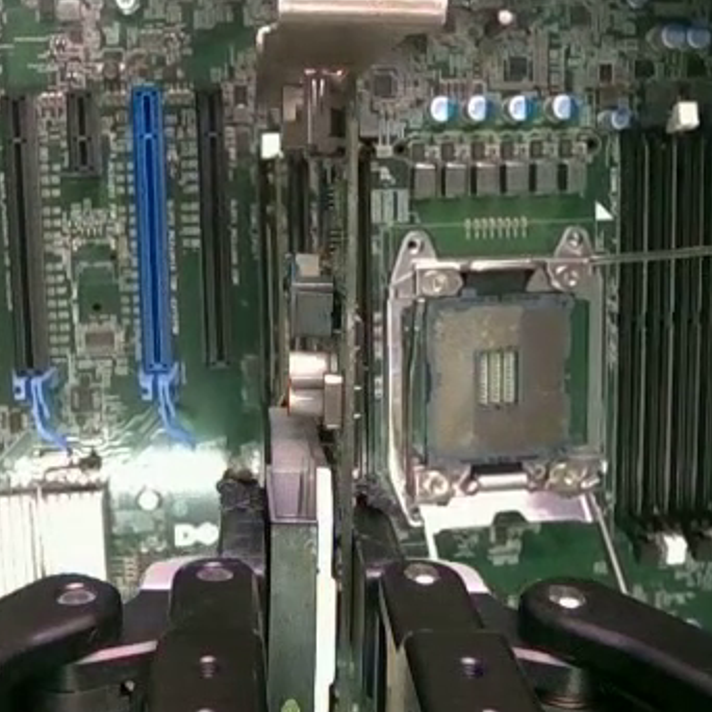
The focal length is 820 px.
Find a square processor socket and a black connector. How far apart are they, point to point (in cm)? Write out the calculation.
Square processor socket: pixel (502, 371), depth: about 28.3 cm
Black connector: pixel (209, 230), depth: about 26.9 cm
Gap across the image: about 11.1 cm
Depth gap = 28.3 - 26.9 = 1.4 cm
Straight-line distance = sqrt(gap across the image^2 + depth gap^2) = sqrt(11.1^2 + 1.4^2) = 11.2 cm
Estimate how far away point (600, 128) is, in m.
0.279
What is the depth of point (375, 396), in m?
0.279
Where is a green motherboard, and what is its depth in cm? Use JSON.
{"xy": [82, 434], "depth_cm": 27.4}
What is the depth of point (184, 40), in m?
0.266
